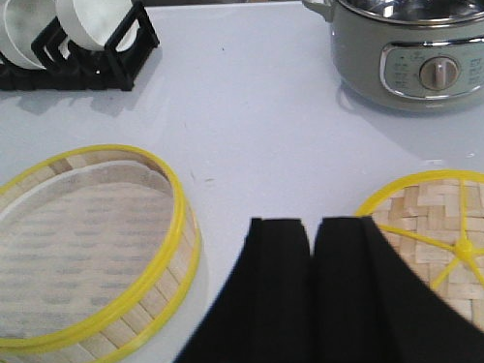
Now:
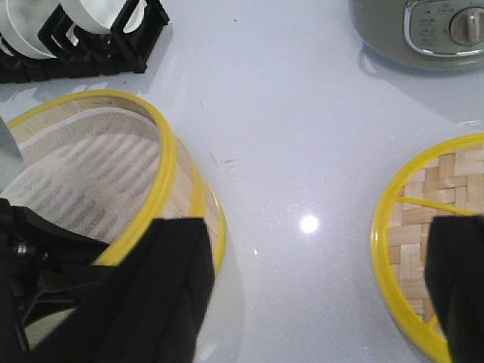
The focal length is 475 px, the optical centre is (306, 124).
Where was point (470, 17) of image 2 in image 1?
[438, 66]
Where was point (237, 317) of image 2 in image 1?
hidden
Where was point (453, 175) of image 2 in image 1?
[416, 206]
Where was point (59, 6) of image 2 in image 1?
[55, 20]
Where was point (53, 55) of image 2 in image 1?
[43, 66]
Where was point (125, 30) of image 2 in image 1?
[117, 49]
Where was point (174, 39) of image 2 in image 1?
[163, 61]
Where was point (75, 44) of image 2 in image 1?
[65, 57]
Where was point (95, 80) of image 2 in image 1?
[81, 94]
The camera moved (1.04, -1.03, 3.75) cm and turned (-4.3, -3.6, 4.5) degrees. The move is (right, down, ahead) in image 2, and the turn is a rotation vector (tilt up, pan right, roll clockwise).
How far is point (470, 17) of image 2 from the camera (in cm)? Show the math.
Match in image 1: (438, 66)
Lens distortion: small
With the camera's turn undone = (438, 66) rotated by (4.3, 3.6, -4.5) degrees = (466, 16)
Parallax in x = 466 − 470 = -4 px, too small to triangulate
Depth ≈ 45.3 cm
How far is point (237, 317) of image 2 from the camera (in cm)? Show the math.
Match in image 1: hidden, so can't triangulate
Depth ≈ 41.6 cm
